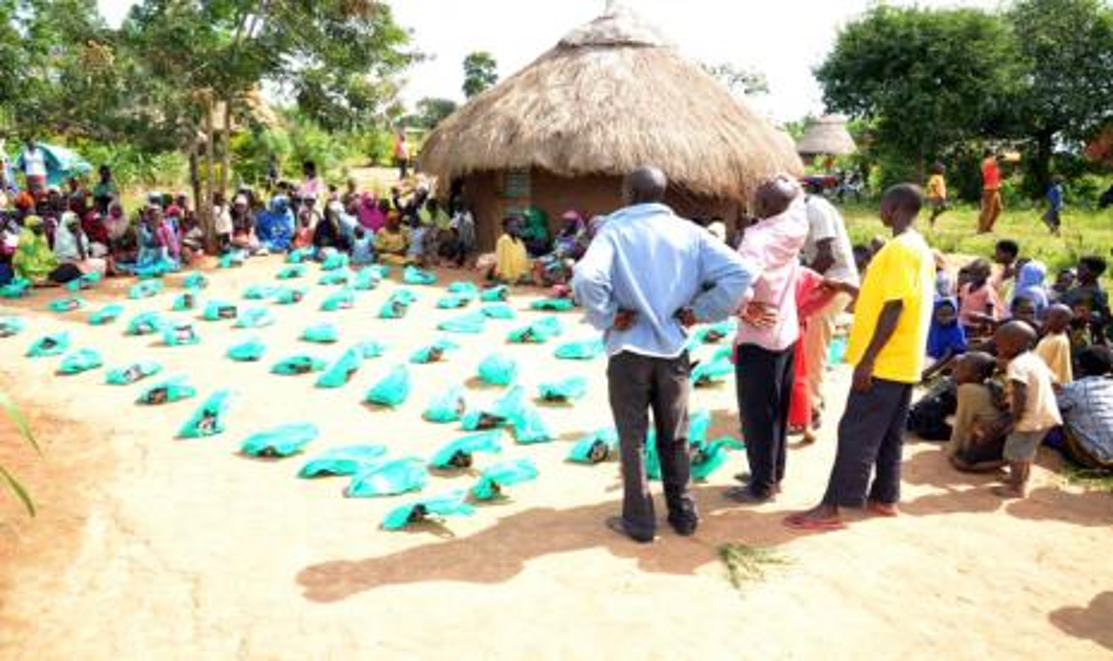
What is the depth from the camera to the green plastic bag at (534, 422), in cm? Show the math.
Edges: (523, 405), (548, 442)
Physical size across the line of sight ≈ 28.2 cm
Size in pixels = √((548 - 523)² + (442 - 405)²) = 45 px
Focal length ≈ 850 px
Distance from the camera = focal length · physical size / size in pixels = 850 · 28.2 / 45 = 532.7 cm
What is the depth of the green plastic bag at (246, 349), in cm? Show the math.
Edges: (227, 349), (266, 349)
Physical size across the line of sight ≈ 33.4 cm
Size in pixels = 266 - 227 = 39 px
Distance from the camera = focal length · physical size / size in pixels = 850 · 33.4 / 39 = 727.9 cm
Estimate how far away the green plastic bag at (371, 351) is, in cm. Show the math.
Edges: (354, 347), (384, 345)
Physical size across the line of sight ≈ 26.2 cm
Size in pixels = √((384 - 354)² + (347 - 345)²) = 30 px
Distance from the camera = focal length · physical size / size in pixels = 850 · 26.2 / 30 = 742.3 cm
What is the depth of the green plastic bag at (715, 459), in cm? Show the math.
Edges: (690, 448), (743, 448)
Physical size across the line of sight ≈ 29.3 cm
Size in pixels = 743 - 690 = 53 px
Distance from the camera = focal length · physical size / size in pixels = 850 · 29.3 / 53 = 469.9 cm
